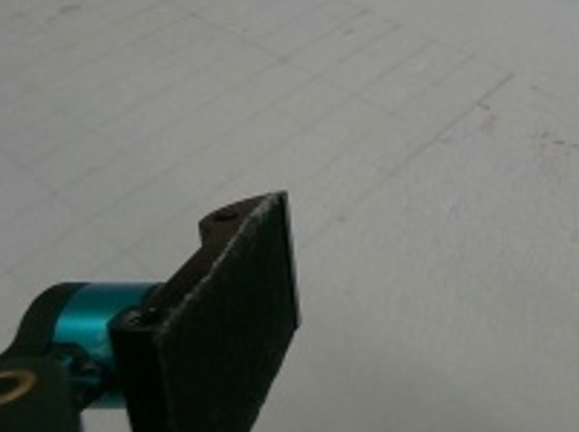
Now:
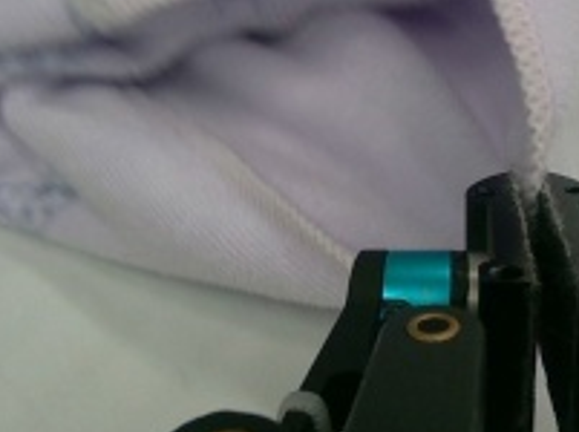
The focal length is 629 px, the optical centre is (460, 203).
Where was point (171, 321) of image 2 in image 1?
hidden
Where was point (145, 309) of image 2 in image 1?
hidden
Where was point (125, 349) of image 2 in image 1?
hidden
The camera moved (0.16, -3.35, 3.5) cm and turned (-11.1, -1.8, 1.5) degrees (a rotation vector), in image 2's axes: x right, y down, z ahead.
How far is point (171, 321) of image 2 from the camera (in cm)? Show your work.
Match in image 1: hidden, so can't triangulate
Depth by eye ≈ 13.9 cm
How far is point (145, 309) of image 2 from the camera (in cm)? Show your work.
Match in image 1: hidden, so can't triangulate
Depth by eye ≈ 14.1 cm
